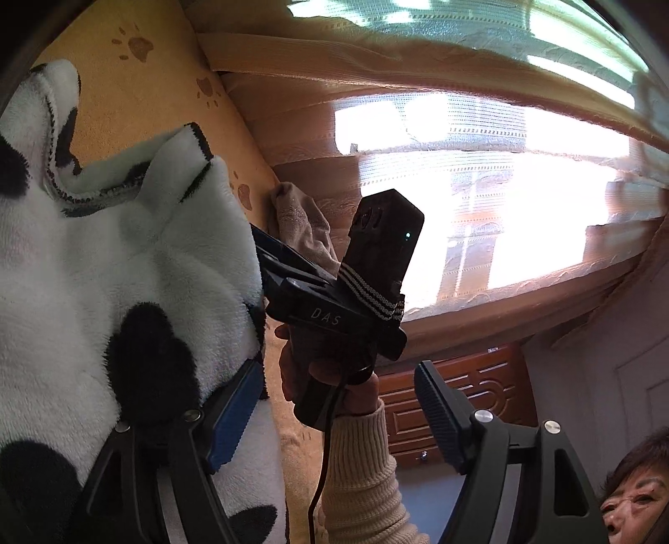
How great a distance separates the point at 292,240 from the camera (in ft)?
1.258

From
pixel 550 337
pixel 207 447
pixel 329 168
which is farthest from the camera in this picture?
pixel 550 337

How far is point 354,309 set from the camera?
0.156m

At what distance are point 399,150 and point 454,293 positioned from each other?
50.4 centimetres

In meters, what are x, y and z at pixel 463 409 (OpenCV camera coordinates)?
(0.043, 0.039, 0.074)

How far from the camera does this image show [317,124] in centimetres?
36.7

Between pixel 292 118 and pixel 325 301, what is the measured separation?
379 mm

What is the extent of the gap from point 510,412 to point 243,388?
2.119 meters

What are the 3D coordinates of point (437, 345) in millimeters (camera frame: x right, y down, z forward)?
(447, 223, 1070)

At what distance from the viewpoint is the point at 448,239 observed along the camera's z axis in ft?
2.035

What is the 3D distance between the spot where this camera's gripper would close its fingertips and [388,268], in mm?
83

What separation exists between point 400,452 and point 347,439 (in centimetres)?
198.2

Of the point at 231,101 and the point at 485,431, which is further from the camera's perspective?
the point at 231,101

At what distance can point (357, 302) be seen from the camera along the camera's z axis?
0.170m

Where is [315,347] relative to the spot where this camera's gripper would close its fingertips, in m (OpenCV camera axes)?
(-0.017, 0.007, 0.069)

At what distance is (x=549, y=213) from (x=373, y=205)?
0.664 metres

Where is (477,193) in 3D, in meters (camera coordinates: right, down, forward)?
(0.326, -0.234, 0.502)

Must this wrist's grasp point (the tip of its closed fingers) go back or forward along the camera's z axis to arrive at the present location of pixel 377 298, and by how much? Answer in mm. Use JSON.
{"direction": "forward", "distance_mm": 49}

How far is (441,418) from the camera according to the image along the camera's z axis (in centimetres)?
7.7

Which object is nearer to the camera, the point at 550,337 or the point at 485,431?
the point at 485,431

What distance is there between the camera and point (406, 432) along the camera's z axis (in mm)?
1831

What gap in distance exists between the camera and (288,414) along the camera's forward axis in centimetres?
30.4

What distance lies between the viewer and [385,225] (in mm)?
177

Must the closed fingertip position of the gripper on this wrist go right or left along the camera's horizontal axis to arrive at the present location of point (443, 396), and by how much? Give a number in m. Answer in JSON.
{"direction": "right", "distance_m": 0.039}

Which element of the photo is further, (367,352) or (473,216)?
(473,216)

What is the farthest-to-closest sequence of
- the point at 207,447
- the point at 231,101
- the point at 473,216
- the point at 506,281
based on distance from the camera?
1. the point at 506,281
2. the point at 473,216
3. the point at 231,101
4. the point at 207,447

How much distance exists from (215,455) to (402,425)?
2.157 meters
